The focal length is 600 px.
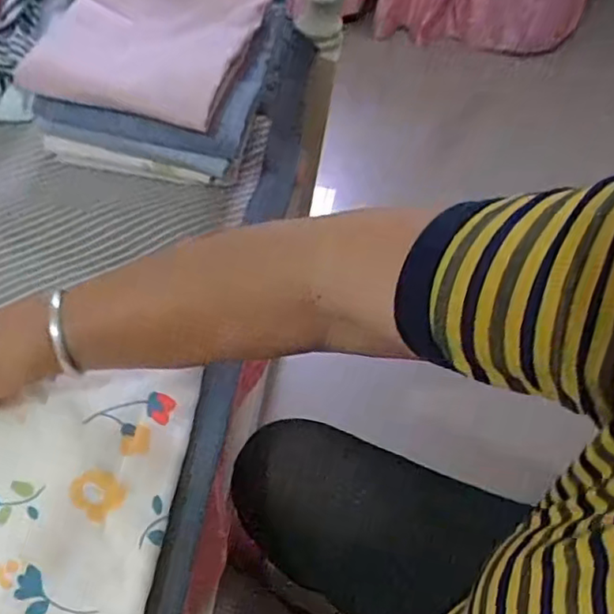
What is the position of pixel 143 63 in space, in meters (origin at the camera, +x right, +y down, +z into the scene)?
(-0.161, -0.214, 0.610)

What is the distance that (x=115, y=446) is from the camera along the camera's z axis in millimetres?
390

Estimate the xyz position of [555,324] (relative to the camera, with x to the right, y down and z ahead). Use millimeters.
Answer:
(108, 15, 306)

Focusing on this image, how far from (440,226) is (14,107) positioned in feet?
1.638

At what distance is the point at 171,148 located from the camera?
58.4 cm

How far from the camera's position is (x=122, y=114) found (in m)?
0.565

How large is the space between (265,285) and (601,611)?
22.7 cm

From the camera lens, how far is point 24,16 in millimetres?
665

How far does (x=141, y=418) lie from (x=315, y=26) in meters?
0.572

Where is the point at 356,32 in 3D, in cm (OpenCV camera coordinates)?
(9.1, -66.9, 185.8)

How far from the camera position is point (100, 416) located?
40.2 centimetres

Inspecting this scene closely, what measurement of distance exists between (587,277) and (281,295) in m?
0.144

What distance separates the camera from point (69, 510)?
354 millimetres

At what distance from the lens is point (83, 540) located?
0.348 meters

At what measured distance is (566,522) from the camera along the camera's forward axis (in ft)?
1.046

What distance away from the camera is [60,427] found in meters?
0.385

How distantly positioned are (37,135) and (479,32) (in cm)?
157.9

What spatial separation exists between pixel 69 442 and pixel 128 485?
0.051 meters
